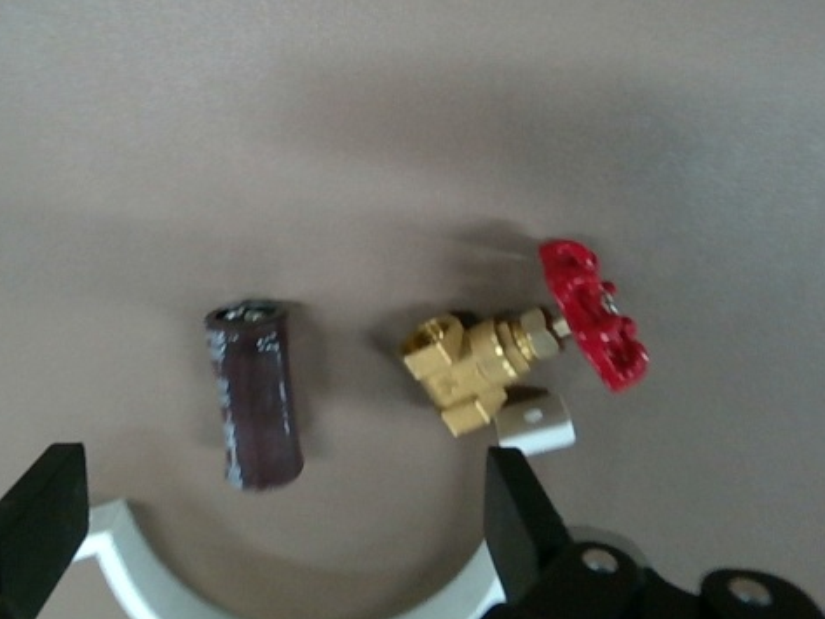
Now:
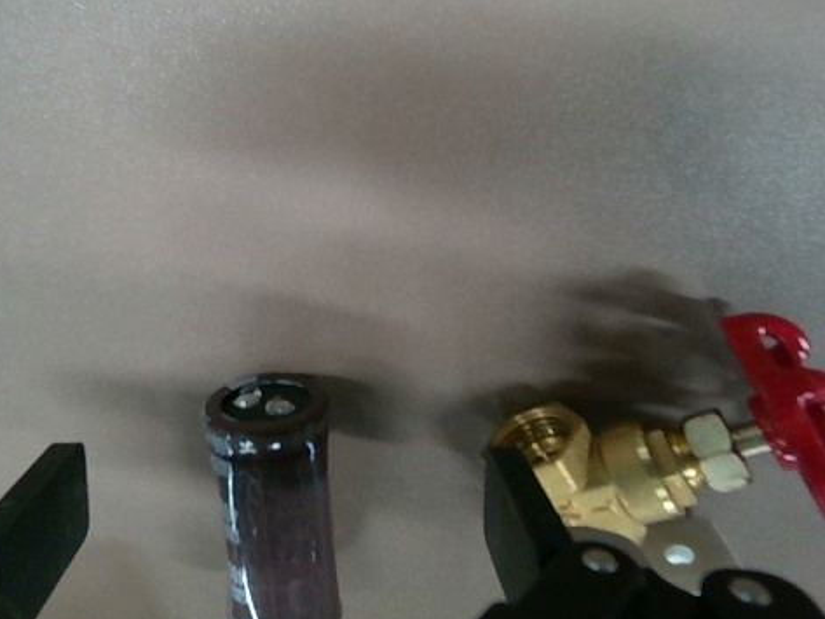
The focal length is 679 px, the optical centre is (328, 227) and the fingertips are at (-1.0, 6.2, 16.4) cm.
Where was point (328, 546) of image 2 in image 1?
[292, 414]
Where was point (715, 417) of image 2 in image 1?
[539, 311]
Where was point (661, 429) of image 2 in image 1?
[506, 322]
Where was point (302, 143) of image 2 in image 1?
[267, 140]
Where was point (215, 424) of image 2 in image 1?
[211, 328]
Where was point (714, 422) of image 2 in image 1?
[538, 314]
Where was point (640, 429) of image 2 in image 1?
[493, 323]
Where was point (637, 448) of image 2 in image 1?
[491, 336]
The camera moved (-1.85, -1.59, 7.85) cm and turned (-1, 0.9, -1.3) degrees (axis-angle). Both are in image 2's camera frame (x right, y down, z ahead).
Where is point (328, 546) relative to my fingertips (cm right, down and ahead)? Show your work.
Same point in image 1: (292, 414)
Lens distortion: small
Corrected for the turn = (292, 414) rotated by (1, -0.9, 1.3) degrees = (277, 401)
Disparity in y = 401 − 546 = -145 px
Pixels from centre = 401 − 227 = 174 px
Depth = (focal length × move down − pixels from centre × move ahead) ÷ disparity = (679 × (-1.59) − 174 × 7.85) ÷ (-145) = (-1079.61 − 1365.9) ÷ (-145) = -2445.51 ÷ (-145) = 16.9 cm
Right of the camera = (x − centre x) × depth ÷ focal length = (328 − 328) × 16.9 ÷ 679 = 0.0 cm
Down from the camera = (y − centre y) × depth ÷ focal length = (546 − 227) × 16.9 ÷ 679 = 7.9 cm
Offset = (right, down, depth) − fingertips = (0.0, 7.9, 16.9) − (-1.0, 6.2, 16.4) = (1.0, 1.7, 0.5) cm
Between the fingers? no
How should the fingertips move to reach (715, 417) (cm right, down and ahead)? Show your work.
Same point in image 1: (539, 311)
Lens distortion: small
Corrected for the turn = (539, 311) rotated by (1, -0.9, 1.3) degrees = (525, 303)
Disparity in x = 525 − 715 = -190 px
Pixels from centre = 525 − 328 = 197 px
Depth = (focal length × move right − pixels from centre × move ahead) ÷ disparity = (679 × (-1.85) − 197 × 7.85) ÷ (-190) = (-1256.15 − 1546.45) ÷ (-190) = -2802.6 ÷ (-190) = 14.8 cm
Right of the camera ≈ 8.6 cm
Down from the camera ≈ 4.2 cm
Offset = (right, down, depth) − fingertips = (8.6, 4.2, 14.8) − (-1.0, 6.2, 16.4) = (9.6, -2.0, -1.6) cm
Between the fingers? no
